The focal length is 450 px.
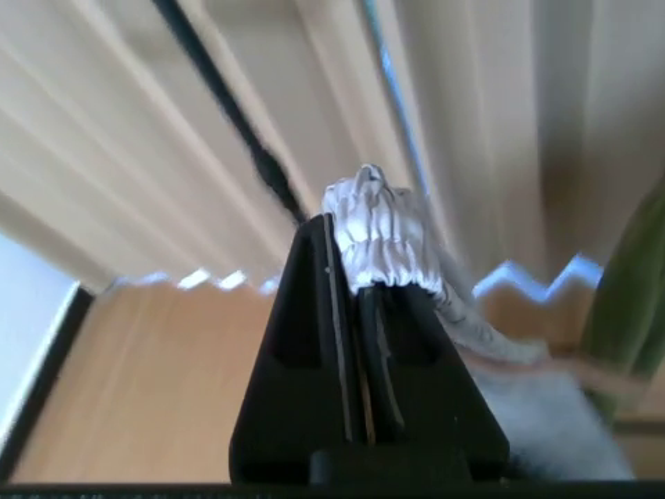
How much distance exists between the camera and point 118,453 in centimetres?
142.8

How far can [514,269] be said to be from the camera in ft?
4.07

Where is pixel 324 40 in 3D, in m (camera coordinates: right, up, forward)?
(-0.012, 0.307, 0.660)

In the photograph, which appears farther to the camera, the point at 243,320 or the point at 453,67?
the point at 243,320

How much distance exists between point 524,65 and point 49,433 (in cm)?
185.7

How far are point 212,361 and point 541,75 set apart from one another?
1225 millimetres

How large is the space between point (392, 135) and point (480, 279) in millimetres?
628

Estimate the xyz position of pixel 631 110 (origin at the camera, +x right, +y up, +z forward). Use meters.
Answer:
(0.466, 0.218, 0.726)

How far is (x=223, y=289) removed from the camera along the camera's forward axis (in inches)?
61.55

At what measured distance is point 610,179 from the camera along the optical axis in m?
0.87

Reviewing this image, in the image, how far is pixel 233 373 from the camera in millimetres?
1413

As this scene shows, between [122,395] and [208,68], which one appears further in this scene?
[122,395]

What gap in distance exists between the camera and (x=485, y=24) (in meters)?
0.62

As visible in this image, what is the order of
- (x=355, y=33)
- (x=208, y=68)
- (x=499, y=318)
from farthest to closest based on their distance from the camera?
(x=499, y=318) > (x=355, y=33) > (x=208, y=68)

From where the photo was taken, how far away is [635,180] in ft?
2.83

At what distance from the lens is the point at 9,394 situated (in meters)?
1.47

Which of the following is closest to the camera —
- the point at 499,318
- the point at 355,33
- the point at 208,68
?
the point at 208,68

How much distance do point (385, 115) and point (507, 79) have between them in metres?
0.19

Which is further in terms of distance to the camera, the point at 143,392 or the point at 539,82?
the point at 143,392

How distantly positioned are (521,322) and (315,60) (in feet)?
2.81

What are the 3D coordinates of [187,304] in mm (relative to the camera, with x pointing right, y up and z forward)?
(-526, -198, 1602)

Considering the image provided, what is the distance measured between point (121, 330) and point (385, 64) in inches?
57.44

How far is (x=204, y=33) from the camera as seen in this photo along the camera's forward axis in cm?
61.3
